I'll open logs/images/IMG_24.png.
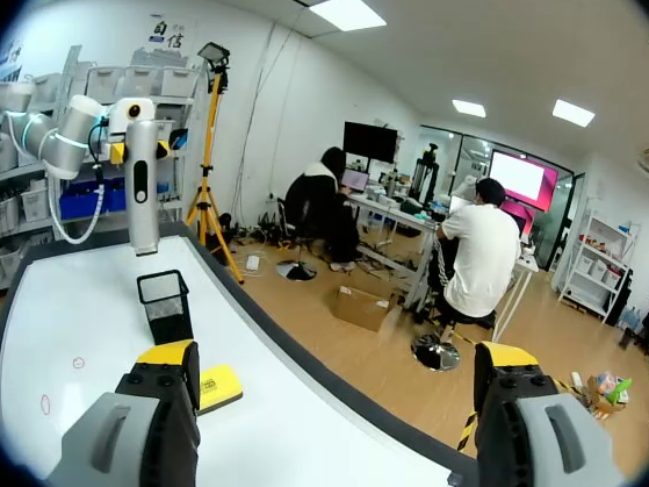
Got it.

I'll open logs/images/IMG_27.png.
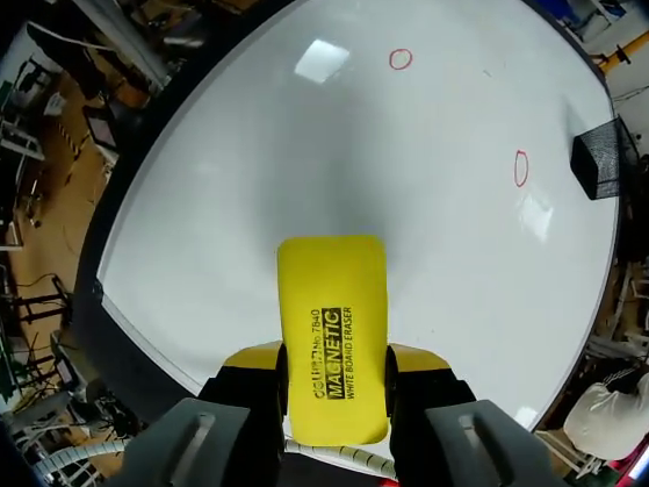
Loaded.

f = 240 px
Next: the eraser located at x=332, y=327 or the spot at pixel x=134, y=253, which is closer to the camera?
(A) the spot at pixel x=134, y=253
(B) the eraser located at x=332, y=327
B
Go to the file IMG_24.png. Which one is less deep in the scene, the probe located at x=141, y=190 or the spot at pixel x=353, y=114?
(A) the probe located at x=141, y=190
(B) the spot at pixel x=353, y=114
A
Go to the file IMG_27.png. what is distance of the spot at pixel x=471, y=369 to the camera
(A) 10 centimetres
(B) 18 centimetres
B
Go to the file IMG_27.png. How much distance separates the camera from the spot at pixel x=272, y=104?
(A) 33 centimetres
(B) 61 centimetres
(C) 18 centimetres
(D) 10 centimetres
C
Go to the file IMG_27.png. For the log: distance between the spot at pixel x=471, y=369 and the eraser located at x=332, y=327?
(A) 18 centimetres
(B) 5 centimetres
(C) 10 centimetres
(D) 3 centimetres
A
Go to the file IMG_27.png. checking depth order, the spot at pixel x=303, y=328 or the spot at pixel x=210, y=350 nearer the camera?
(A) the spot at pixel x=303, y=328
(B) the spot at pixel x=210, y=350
A
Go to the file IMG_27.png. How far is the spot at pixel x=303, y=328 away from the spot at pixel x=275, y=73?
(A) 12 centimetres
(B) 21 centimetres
B
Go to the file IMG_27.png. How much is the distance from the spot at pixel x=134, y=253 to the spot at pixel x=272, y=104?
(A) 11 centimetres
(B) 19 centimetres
B
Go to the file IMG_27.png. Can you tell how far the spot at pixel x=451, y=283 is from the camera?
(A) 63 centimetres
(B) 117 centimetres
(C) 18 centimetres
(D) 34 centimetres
C
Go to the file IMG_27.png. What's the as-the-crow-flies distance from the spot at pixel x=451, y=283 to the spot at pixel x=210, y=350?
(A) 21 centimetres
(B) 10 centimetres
A
